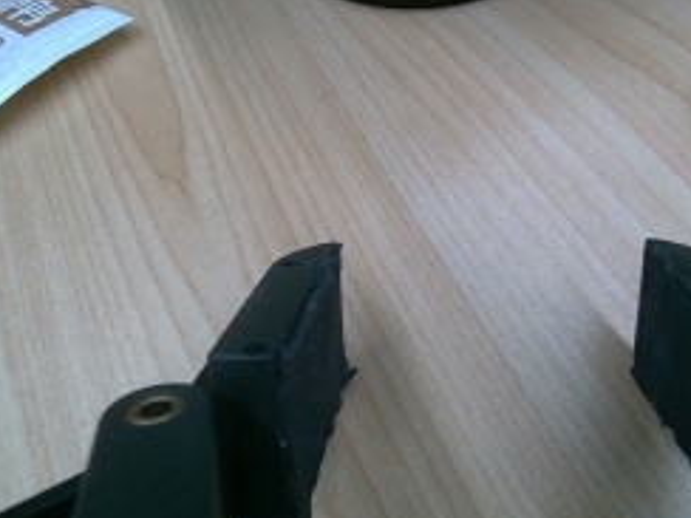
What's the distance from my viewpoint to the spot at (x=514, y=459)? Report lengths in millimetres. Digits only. 97
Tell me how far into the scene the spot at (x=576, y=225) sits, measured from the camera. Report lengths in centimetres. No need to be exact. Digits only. 12
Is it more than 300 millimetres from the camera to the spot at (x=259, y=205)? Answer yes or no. no
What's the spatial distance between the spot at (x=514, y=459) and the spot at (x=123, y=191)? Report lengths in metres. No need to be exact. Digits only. 0.10
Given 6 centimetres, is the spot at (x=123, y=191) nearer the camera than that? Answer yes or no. no
